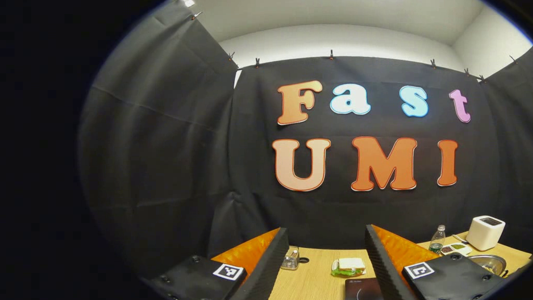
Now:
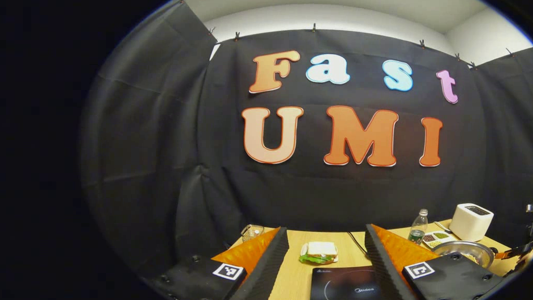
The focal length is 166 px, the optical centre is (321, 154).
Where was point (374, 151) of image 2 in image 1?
[396, 176]
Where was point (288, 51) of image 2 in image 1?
[311, 81]
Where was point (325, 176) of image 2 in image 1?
[352, 201]
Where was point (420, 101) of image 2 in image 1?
[436, 124]
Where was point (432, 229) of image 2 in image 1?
[450, 241]
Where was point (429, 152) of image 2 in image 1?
[446, 172]
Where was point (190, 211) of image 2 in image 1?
[223, 234]
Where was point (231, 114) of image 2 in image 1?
[260, 143]
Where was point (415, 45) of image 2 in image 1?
[426, 66]
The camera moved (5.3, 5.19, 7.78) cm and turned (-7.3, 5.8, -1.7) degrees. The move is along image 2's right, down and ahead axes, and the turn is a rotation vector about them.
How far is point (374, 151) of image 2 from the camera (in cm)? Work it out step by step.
Match in image 1: (396, 176)
Lens distortion: too large to triangulate
Depth by eye ≈ 78.8 cm
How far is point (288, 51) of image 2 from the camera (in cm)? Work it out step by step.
Match in image 1: (311, 81)
Lens distortion: too large to triangulate
Depth by eye ≈ 80.3 cm
